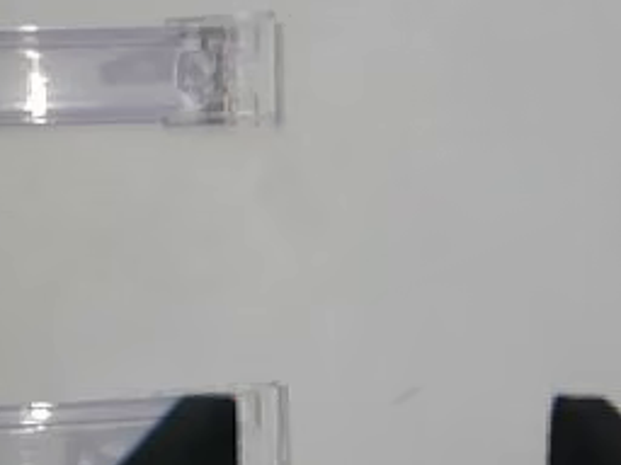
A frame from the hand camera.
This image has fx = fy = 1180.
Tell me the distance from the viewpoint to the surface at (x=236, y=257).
~14.3 inches
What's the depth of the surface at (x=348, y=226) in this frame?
~14.4 inches
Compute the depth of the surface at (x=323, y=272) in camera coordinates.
~14.2 inches
